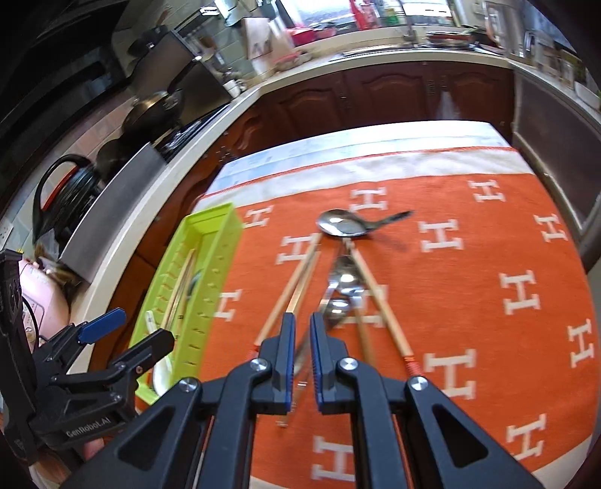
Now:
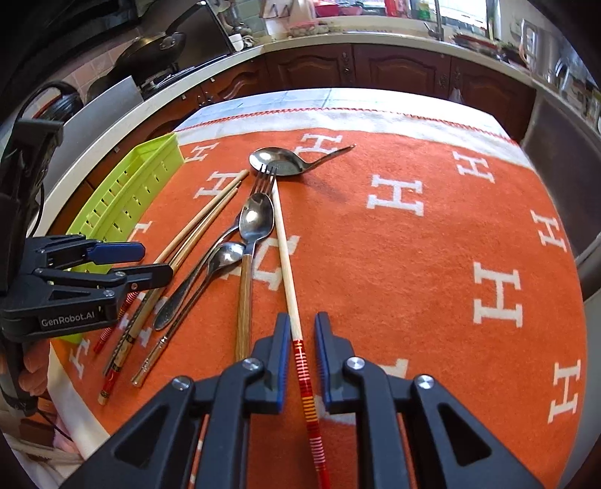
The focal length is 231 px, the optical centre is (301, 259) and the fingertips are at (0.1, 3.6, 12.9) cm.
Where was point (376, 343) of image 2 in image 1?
[453, 343]
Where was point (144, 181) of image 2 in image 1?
[213, 250]
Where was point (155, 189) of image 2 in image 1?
[228, 258]
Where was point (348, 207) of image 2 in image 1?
[411, 254]
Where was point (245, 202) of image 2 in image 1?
[334, 265]
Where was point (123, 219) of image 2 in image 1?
[205, 289]
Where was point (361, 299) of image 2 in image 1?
[438, 318]
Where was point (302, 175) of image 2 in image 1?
[369, 233]
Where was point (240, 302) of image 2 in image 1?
[362, 342]
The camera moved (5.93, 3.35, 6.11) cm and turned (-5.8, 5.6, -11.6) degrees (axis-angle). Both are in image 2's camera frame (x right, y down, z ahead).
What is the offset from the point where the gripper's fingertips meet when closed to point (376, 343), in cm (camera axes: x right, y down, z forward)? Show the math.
Match in image 1: (453, 343)
Lens distortion: too large to triangulate
Depth ≈ 11.7 cm
Right of the camera ≈ 4.2 cm
Down from the camera ≈ 4.7 cm
From the fingertips = (right, down, depth) - fingertips = (4.2, 4.7, 11.7) - (0.1, 3.6, 12.9) = (4.1, 1.1, -1.2) cm
Between the fingers? maybe
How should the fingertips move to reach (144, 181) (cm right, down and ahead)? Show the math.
Match in image 1: (213, 250)
Lens distortion: too large to triangulate
Depth ≈ 22.0 cm
Right of the camera ≈ -19.0 cm
Down from the camera ≈ -9.5 cm
From the fingertips = (right, down, depth) - fingertips = (-19.0, -9.5, 22.0) - (0.1, 3.6, 12.9) = (-19.1, -13.1, 9.1) cm
Between the fingers? no
